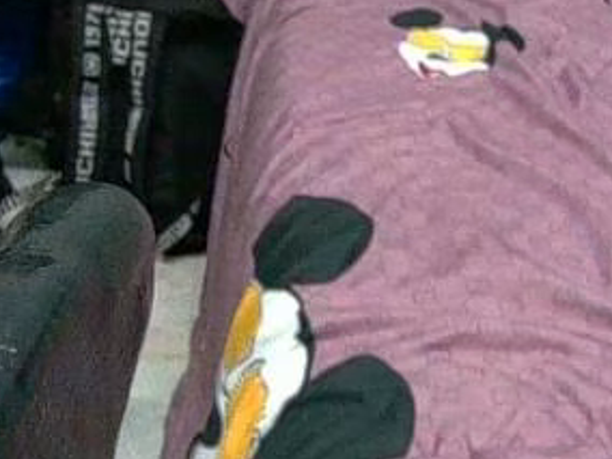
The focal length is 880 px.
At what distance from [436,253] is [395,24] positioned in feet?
1.095

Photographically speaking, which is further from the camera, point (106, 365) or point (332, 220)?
point (332, 220)

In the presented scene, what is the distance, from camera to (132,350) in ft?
0.323

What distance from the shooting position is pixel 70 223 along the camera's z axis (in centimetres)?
8.8

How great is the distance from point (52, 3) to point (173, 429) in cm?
56.0

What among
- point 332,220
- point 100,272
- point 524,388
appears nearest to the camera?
point 100,272

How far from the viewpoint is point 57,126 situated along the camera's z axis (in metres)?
1.165

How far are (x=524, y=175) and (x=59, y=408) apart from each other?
59.3cm

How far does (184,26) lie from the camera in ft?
3.560

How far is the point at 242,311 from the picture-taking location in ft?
2.003

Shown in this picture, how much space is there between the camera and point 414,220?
0.601m

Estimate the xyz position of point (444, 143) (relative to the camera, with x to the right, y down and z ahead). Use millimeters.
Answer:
(107, -67, 674)

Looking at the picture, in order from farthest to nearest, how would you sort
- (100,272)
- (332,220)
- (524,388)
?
(332,220) > (524,388) > (100,272)

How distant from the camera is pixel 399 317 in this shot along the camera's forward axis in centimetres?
53.1

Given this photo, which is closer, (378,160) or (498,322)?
(498,322)

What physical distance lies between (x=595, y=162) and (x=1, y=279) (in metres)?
0.619

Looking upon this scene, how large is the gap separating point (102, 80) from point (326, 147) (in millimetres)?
520

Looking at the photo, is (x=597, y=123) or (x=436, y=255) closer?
(x=436, y=255)

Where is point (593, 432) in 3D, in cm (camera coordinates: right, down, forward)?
(15.0, 10.6, 45.5)

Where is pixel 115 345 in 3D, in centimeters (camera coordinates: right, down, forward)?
(-1.9, 1.2, 9.0)

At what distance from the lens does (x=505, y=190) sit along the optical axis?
622 mm

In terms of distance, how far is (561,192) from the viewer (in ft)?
2.019

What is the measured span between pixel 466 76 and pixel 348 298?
0.295 metres
